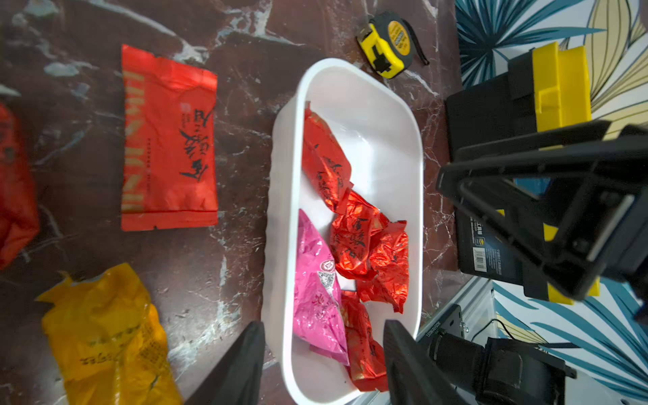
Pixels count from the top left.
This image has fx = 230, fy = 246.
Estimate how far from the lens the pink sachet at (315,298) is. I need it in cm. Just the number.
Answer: 18.0
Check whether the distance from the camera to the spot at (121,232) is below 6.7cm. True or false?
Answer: false
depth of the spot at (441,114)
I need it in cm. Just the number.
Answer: 43.5
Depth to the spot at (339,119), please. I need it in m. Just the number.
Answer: 0.255
